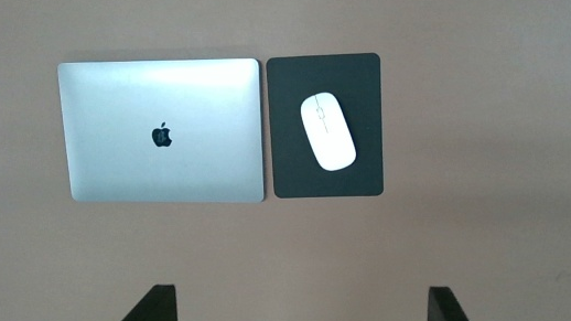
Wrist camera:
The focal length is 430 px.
Question: In this picture, how far from the camera is the closed silver laptop located at (160, 131)? Use a full sentence.
Answer: The camera is separated from the closed silver laptop located at (160, 131) by 632 mm.

Question: In this picture, how far from the camera is the white mouse located at (329, 130)? Use a full sentence.
Answer: The camera is separated from the white mouse located at (329, 130) by 600 mm.

Question: How wide do my fingers need to spread to hold the white mouse located at (329, 130)? Use a full sentence.
Answer: From the image, the width of the white mouse located at (329, 130) is estimated at 56 mm.

Question: How much length does the white mouse located at (329, 130) have? Use a full sentence.
Answer: At its longest, the white mouse located at (329, 130) measures roughly 111 mm.

